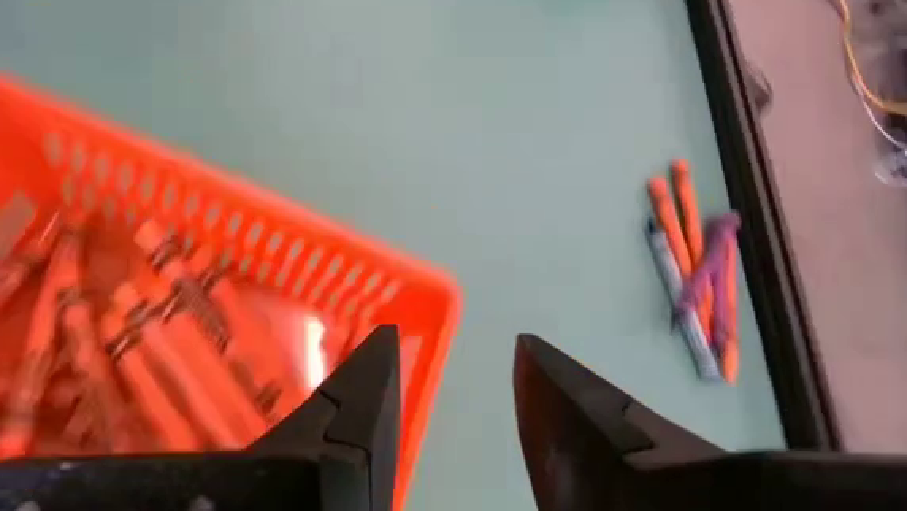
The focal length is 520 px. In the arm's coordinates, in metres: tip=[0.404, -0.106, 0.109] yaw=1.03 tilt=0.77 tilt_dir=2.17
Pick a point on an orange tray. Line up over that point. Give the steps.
Orange tray: pixel (10, 157)
Spot straight below the gripper: (336, 397)
Offset right in the picture ≈ -0.109 m
Offset up in the picture ≈ 0.062 m
Picture right, in the arm's axes = (cos(yaw), sin(yaw)) = (cos(1.03), sin(1.03)) = (0.515, 0.857)
Picture up, in the arm's axes = (-sin(yaw), cos(yaw)) = (-0.857, 0.515)
Move = offset right × picture right + offset up × picture up = -0.109 × (0.515, 0.857) + 0.062 × (-0.857, 0.515) = (-0.109, -0.061) m
Goal = tip + move = (0.404, -0.106) + (-0.109, -0.061) = (0.295, -0.167) m
Distance to move = √((-0.109)² + (-0.061)²) = 0.125 m
Lined up to begin with (within 0.02 m)? 0.125 ≥ 0.02, so no
